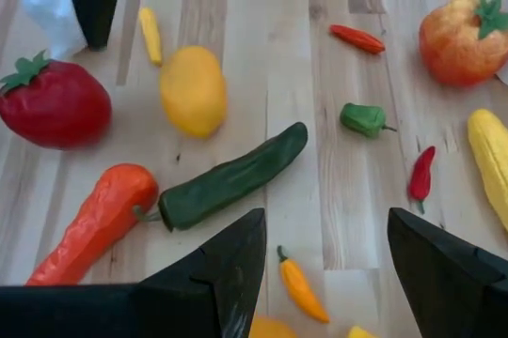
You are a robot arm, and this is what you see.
Q: Which sideways direction is away from the dark green cucumber for the gripper, left or right?
A: right
Q: To open up space between the gripper and the small green pepper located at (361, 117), which way should the gripper move sideways?
A: left
Q: Which side of the image would the dark green cucumber move toward on its way to the orange carrot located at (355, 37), the left or the right?
A: right
Q: To place the small green pepper at the orange carrot, would a person move it down or up in the picture?
A: up
Q: Would advancing the gripper 40 cm along its pointing direction leave the fingertips short of the point level with the orange carrot? Return a boolean.
A: false
